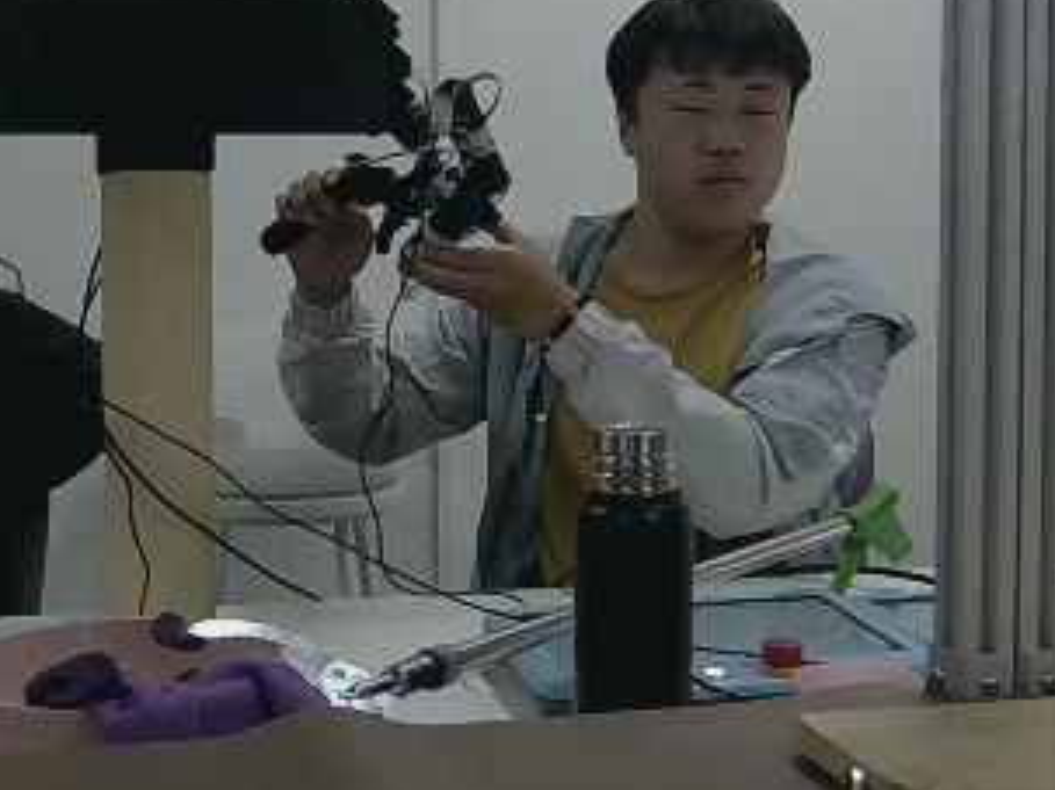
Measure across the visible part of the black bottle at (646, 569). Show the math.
Real span ≈ 6.5 cm
Edges: (579, 569), (691, 569)
Span in pixels = 691 − 579 = 112 px
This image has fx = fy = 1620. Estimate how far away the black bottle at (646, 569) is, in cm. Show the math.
Depth = focal length × real span ÷ span in pixels = 1620 × 6.5 ÷ 112 = 94.0 cm
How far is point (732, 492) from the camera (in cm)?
148.6
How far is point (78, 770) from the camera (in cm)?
73.9
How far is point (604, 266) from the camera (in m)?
1.783
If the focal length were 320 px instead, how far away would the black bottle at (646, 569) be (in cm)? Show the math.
Depth = focal length × real span ÷ span in pixels = 320 × 6.5 ÷ 112 = 18.6 cm
